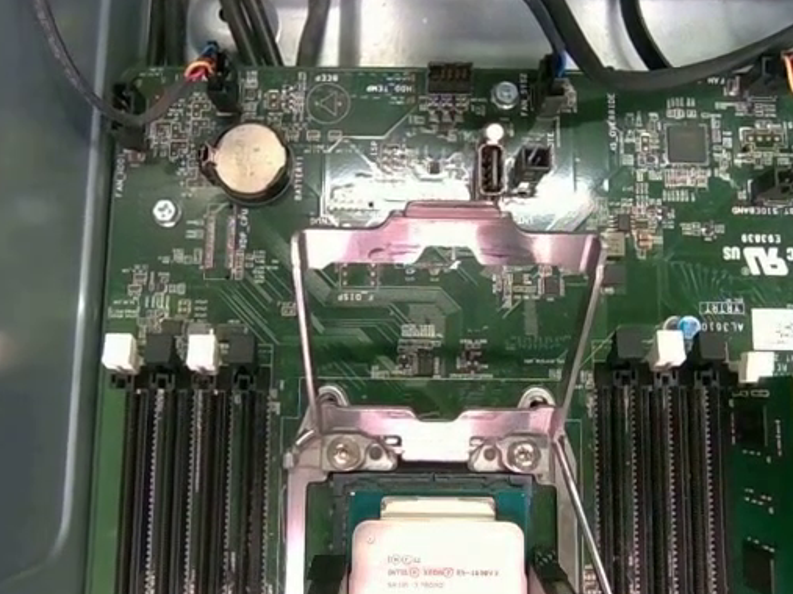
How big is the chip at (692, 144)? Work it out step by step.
Physical size: about 1.2 cm
Edges: (667, 144), (707, 144)
Size in pixels = 707 - 667 = 40 px
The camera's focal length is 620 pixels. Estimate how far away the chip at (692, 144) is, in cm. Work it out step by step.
Depth = focal length * physical size / size in pixels = 620 * 1.2 / 40 = 18.6 cm
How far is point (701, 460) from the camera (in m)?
0.160
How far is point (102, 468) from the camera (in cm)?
16.2
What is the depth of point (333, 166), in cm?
17.5
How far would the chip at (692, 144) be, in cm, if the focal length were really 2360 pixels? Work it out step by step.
Depth = focal length * physical size / size in pixels = 2360 * 1.2 / 40 = 70.8 cm
